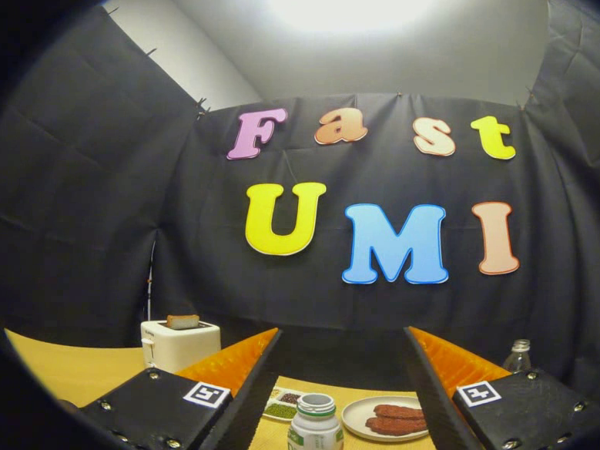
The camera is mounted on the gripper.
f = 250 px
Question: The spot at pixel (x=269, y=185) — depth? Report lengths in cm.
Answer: ~103.6 cm

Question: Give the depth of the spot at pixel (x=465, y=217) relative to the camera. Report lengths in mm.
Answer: ~715 mm

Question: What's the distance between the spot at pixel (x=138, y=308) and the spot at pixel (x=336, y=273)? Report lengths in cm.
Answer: ~97.2 cm

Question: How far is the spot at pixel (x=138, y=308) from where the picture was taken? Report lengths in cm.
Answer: ~97.2 cm

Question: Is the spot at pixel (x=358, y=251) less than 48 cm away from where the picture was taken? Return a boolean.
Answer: false

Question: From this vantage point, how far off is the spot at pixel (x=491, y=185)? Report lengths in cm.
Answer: ~71.6 cm

